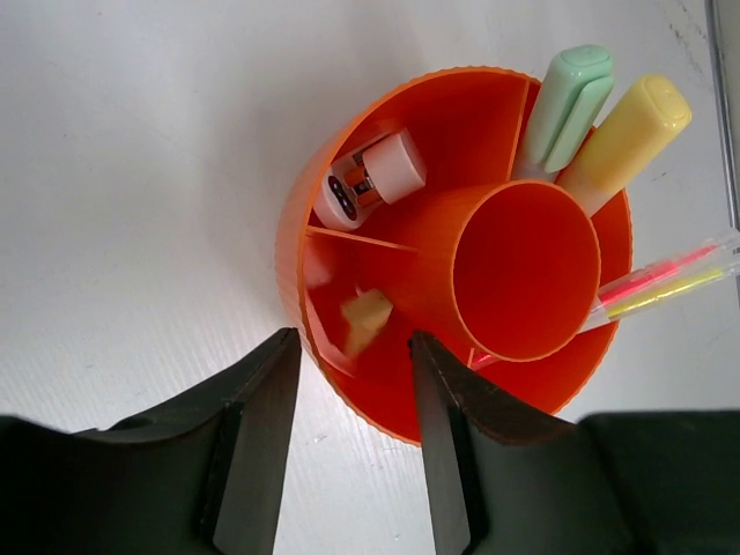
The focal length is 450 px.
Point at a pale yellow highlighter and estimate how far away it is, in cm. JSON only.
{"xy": [624, 139], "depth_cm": 15.8}
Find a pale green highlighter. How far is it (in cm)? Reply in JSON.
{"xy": [563, 104], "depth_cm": 15.8}
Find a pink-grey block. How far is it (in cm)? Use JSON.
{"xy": [370, 178], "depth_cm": 16.7}
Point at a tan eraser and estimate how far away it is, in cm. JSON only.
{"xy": [367, 318], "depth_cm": 19.8}
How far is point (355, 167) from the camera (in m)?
0.168
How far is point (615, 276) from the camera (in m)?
0.200
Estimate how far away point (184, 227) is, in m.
0.222
